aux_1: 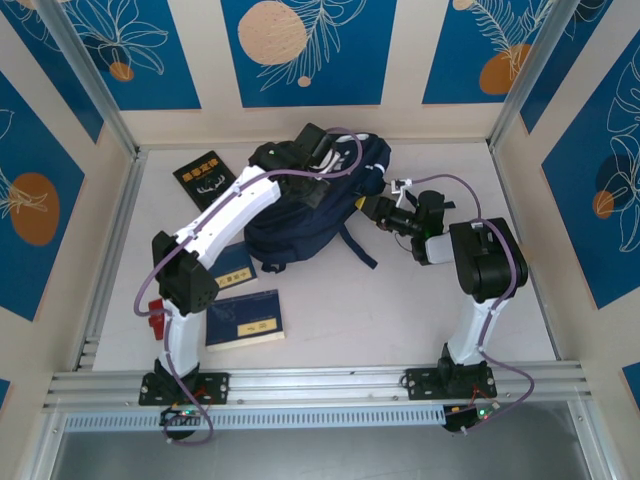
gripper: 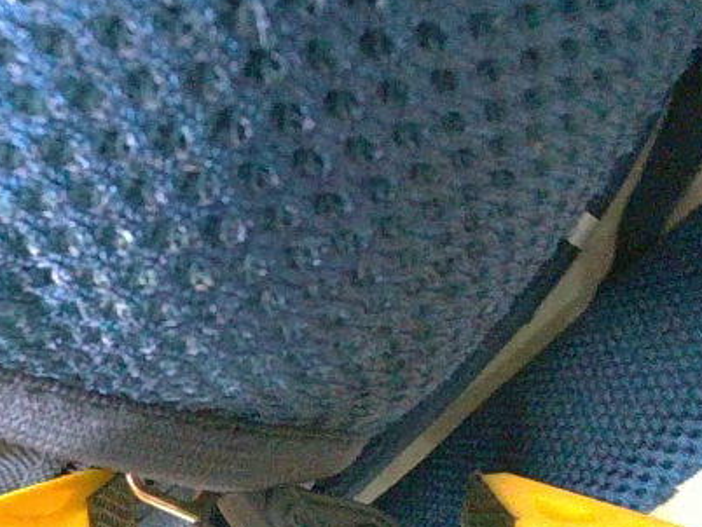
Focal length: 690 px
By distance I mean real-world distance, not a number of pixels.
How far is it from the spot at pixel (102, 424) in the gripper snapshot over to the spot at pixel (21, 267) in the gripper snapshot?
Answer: Approx. 0.021 m.
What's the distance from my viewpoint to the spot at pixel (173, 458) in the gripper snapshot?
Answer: Approx. 0.079 m.
